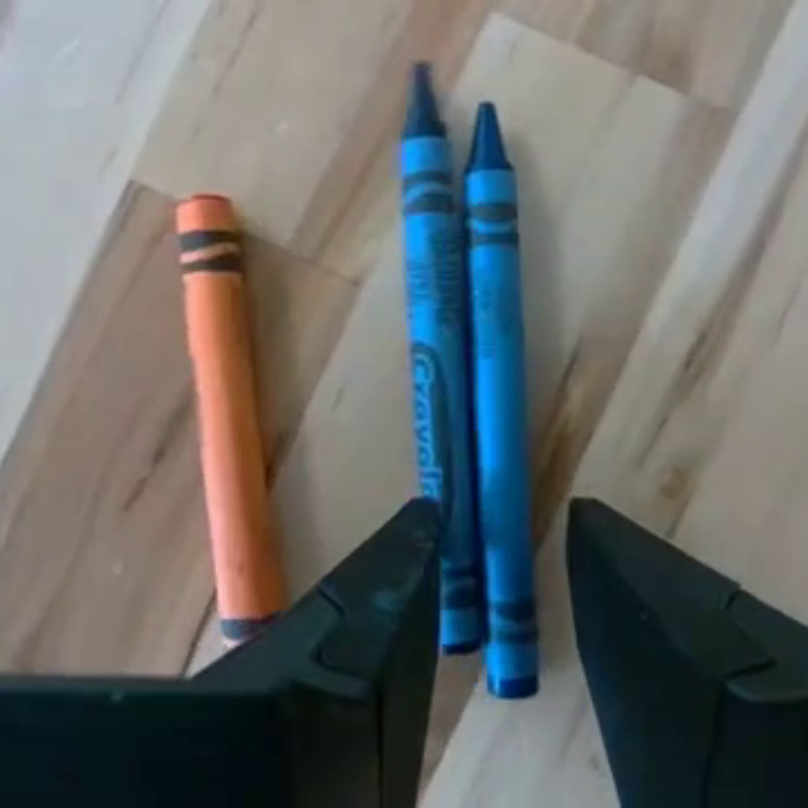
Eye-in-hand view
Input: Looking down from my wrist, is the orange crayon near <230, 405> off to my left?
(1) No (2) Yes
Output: 2
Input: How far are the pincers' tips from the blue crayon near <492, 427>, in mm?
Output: 17 millimetres
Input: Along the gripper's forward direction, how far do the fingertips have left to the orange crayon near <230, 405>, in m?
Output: 0.011 metres
